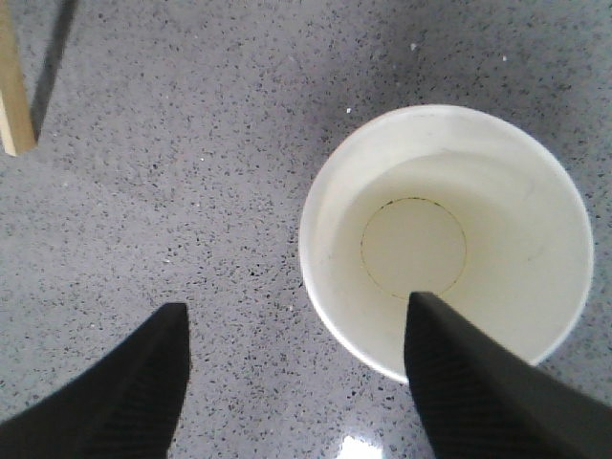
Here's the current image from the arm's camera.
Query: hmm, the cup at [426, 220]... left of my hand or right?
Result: right
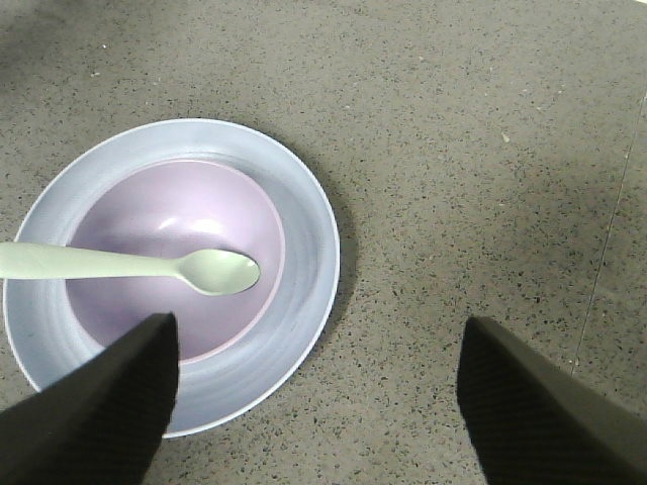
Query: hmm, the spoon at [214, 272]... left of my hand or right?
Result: left
